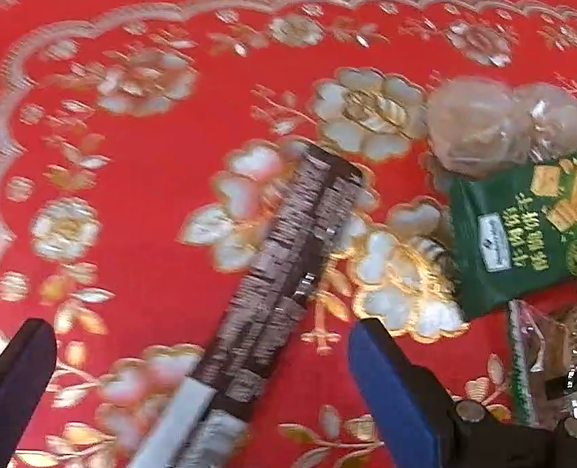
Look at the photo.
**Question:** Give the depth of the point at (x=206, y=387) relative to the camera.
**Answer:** I'd say 121 mm.

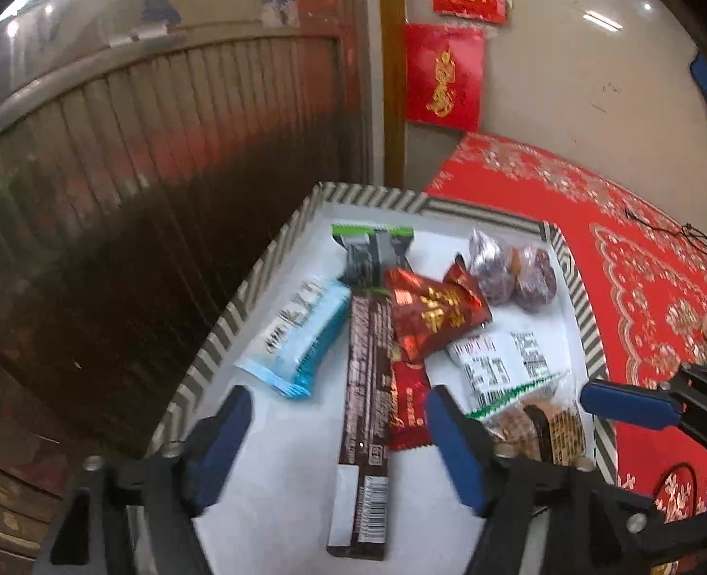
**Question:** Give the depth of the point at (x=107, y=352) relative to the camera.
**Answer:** I'd say 207 mm.

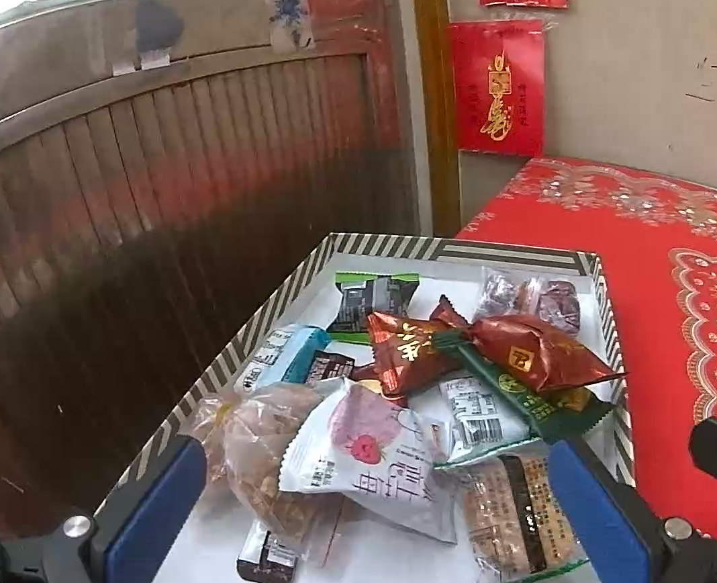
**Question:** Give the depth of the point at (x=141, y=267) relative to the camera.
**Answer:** I'd say 334 mm.

